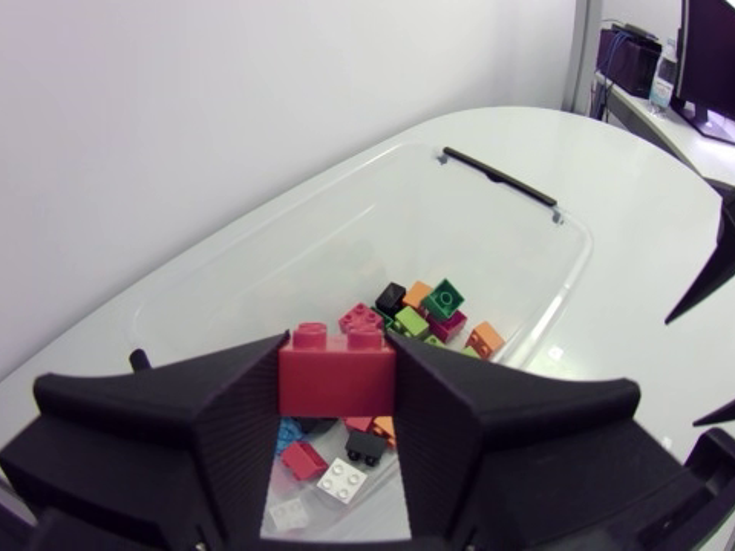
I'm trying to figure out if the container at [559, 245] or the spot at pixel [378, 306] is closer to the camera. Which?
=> the container at [559, 245]
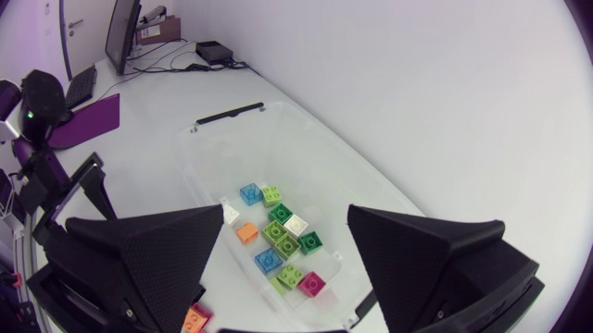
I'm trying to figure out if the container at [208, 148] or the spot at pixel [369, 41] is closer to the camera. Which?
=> the container at [208, 148]
